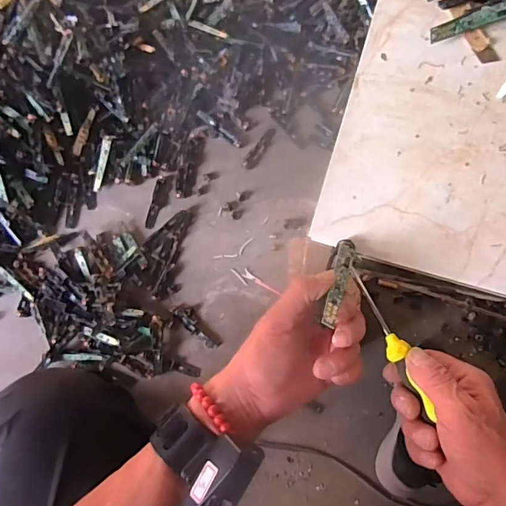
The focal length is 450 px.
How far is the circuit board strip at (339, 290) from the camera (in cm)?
35.4
